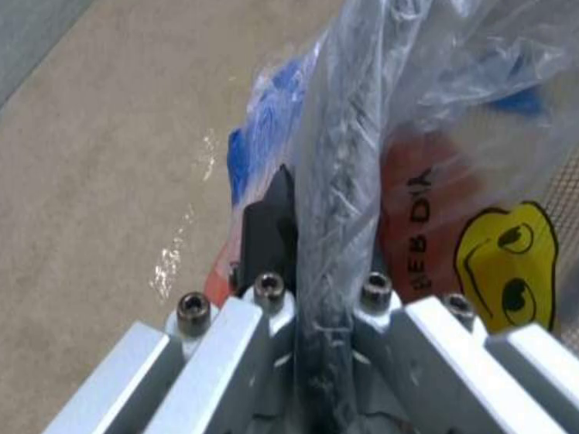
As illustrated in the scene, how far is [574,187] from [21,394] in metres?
0.611

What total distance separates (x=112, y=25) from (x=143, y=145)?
1.495ft

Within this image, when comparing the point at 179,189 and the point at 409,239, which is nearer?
the point at 409,239

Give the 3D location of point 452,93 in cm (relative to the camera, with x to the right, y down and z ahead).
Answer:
(6.7, -3.8, 15.7)

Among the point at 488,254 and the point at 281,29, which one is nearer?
the point at 488,254

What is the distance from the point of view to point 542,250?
20.4 centimetres

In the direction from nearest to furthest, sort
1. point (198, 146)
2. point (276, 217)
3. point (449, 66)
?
point (276, 217)
point (449, 66)
point (198, 146)

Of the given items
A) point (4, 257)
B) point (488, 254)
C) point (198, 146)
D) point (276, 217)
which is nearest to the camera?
point (276, 217)

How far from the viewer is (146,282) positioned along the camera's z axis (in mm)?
580

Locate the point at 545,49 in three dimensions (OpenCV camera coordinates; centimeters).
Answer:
(9.9, -4.9, 15.0)

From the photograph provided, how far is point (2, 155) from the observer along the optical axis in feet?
2.429

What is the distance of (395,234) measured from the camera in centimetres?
21.2

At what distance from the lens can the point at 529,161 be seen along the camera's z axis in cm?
18.4

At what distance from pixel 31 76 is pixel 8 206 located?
0.369 meters

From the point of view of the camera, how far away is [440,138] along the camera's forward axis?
17.7 cm

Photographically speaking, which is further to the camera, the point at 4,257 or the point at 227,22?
the point at 227,22

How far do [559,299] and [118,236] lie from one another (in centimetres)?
60.4

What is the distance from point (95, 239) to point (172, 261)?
0.482 feet

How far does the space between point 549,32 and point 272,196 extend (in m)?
0.117

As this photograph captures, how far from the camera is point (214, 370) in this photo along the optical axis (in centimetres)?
7.3

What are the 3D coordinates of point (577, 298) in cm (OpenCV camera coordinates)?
(14.6, 3.1, 20.1)

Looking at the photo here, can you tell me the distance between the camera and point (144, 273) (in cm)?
59.1

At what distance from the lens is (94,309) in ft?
1.824
